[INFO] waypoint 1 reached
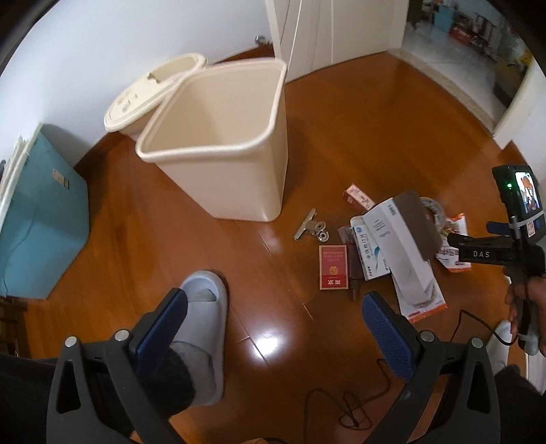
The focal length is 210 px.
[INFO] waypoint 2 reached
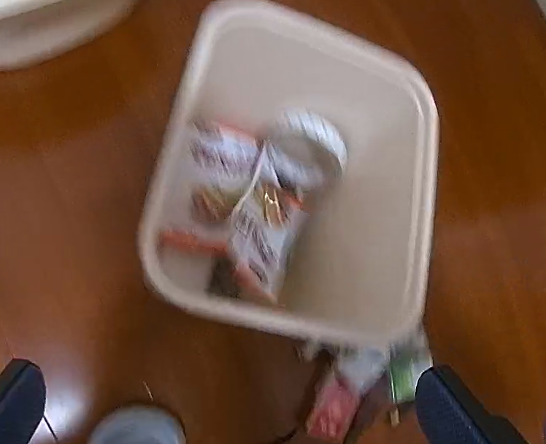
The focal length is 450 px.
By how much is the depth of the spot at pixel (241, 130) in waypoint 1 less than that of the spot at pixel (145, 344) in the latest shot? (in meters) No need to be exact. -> 0.07 m.
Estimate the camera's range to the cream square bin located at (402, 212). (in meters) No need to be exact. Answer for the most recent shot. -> 0.36 m.
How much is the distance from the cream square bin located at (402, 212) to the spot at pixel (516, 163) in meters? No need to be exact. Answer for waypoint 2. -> 0.58 m.
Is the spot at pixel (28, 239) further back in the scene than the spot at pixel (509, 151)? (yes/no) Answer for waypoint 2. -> No.
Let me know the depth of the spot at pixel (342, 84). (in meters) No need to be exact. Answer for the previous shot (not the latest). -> 0.62 m.
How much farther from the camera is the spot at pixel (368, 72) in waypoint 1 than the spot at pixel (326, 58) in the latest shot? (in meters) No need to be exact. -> 0.29 m.
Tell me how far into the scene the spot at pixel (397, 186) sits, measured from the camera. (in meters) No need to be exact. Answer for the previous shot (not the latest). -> 0.47 m.
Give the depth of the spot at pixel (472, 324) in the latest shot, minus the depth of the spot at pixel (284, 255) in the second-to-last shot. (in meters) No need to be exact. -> 0.23 m.
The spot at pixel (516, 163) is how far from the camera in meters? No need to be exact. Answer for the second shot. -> 0.79 m.
